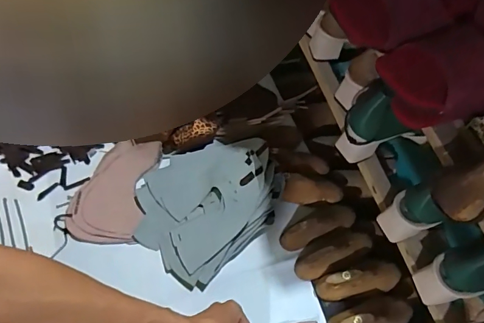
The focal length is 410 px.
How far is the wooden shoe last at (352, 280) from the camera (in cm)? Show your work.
Edges: (314, 287), (400, 271)
True size ≈ 13.5 cm
Apparent size = √((400 − 314)² + (287 − 271)²) = 87 px
Distance = focal length × true size / apparent size = 410 × 13.5 / 87 = 63.6 cm
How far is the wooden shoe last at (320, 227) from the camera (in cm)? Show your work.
Edges: (279, 242), (353, 209)
True size ≈ 13.3 cm
Apparent size = √((353 − 279)² + (242 − 209)²) = 81 px
Distance = focal length × true size / apparent size = 410 × 13.3 / 81 = 67.3 cm
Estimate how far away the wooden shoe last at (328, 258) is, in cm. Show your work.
Edges: (294, 269), (371, 237)
True size ≈ 13.3 cm
Apparent size = √((371 − 294)² + (269 − 237)²) = 83 px
Distance = focal length × true size / apparent size = 410 × 13.3 / 83 = 65.7 cm
